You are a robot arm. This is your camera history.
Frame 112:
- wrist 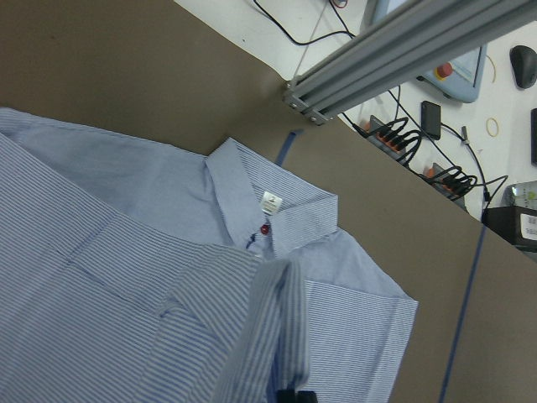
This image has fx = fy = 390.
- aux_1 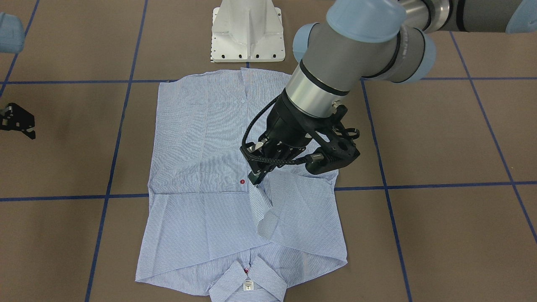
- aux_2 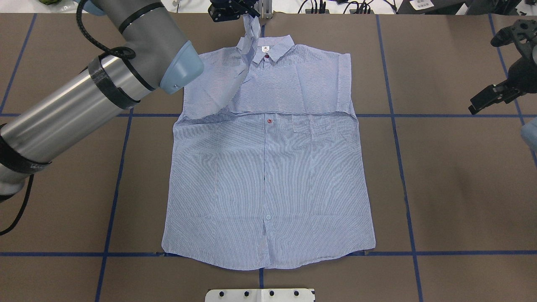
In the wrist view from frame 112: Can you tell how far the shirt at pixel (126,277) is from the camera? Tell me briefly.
I'd say 389 mm.

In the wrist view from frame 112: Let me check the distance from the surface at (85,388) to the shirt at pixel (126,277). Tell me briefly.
Around 106 mm, point to point.

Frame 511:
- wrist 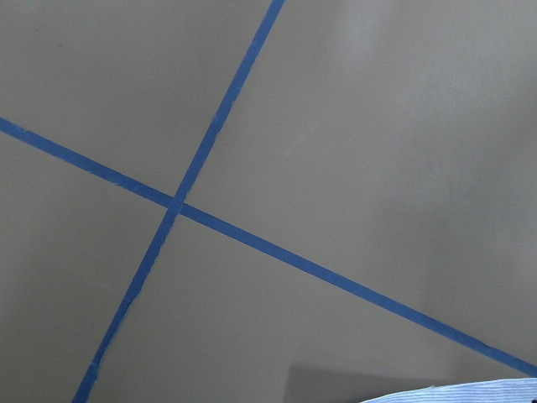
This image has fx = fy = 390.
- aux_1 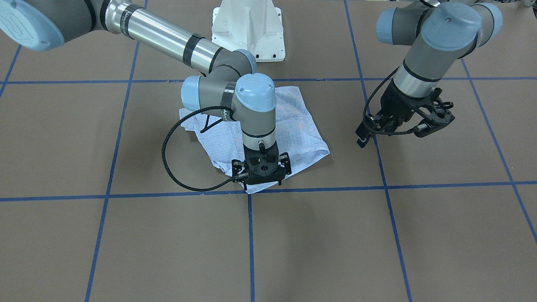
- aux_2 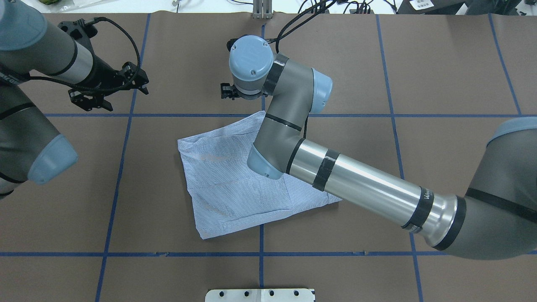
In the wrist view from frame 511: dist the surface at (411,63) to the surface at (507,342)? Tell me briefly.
About 274 mm.

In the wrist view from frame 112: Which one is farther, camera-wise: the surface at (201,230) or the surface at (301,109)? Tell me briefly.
I think the surface at (301,109).

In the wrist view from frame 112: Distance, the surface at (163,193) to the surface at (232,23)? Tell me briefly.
It comes to 322 mm.

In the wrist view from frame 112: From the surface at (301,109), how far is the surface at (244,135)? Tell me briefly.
88 mm

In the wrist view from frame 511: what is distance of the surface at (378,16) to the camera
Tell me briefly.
Around 374 mm.

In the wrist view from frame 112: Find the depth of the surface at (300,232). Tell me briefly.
The depth is 485 mm.

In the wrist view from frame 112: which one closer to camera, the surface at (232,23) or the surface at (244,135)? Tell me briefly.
The closer one is the surface at (244,135).

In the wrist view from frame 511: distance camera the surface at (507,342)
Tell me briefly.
Its depth is about 356 mm.

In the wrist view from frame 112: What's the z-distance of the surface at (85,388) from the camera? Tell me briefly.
I'd say 361 mm.

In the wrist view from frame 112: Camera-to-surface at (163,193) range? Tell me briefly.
It's 418 mm away.

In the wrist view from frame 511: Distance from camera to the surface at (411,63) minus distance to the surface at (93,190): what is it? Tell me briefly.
It's 59 mm farther away.

